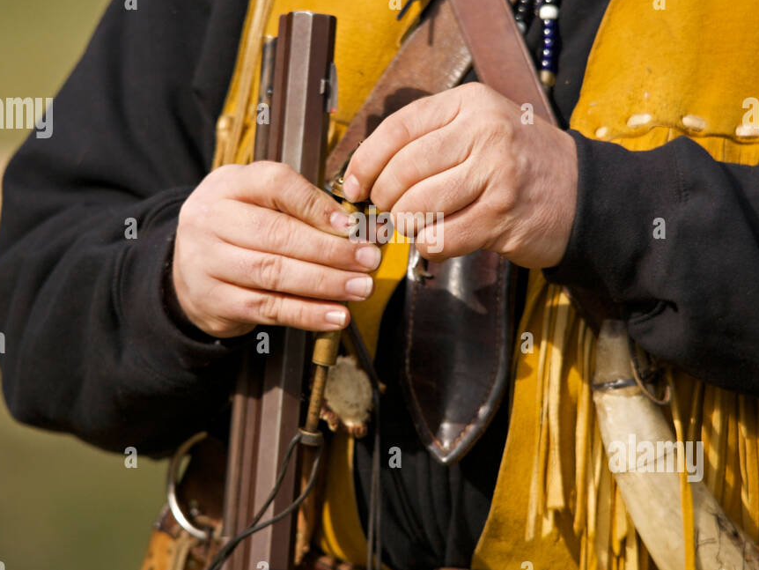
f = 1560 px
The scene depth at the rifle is 835 mm.
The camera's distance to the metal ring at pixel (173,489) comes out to 922 mm.
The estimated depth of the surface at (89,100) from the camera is 957 mm.
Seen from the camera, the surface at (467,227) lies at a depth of 754 mm.
